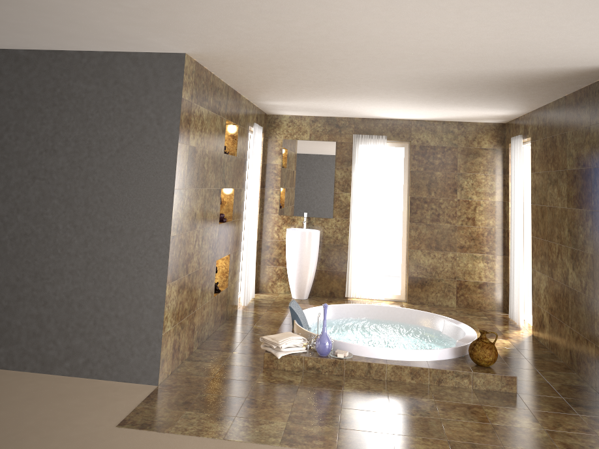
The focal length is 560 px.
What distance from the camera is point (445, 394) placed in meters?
4.66

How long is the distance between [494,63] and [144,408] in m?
3.45

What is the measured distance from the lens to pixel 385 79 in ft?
16.4

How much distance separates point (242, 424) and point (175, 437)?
0.44 metres

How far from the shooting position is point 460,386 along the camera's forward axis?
15.8 feet

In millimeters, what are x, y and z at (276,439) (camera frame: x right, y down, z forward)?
(-137, 1251, 3719)

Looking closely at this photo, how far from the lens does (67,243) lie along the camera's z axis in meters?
4.48

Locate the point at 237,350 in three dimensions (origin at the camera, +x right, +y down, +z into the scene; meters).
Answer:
(-0.56, 1.11, 5.45)

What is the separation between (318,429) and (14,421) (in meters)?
1.86

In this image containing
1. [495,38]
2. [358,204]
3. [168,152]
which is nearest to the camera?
[495,38]

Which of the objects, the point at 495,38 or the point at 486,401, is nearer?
the point at 495,38

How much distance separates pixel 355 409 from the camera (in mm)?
4255

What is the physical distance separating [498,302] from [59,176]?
5.84 meters

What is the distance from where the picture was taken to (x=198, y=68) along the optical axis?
4652 millimetres

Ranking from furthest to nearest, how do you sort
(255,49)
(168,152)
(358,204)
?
(358,204) → (168,152) → (255,49)

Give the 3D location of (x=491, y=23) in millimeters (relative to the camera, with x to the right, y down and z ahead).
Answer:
(1120, -1149, 3124)

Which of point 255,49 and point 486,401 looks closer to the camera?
point 255,49

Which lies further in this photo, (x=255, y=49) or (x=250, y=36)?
(x=255, y=49)

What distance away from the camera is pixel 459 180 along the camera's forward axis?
783cm

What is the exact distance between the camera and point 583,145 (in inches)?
195

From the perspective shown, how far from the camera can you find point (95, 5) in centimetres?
313

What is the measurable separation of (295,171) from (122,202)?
393 centimetres

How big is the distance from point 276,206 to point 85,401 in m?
4.42
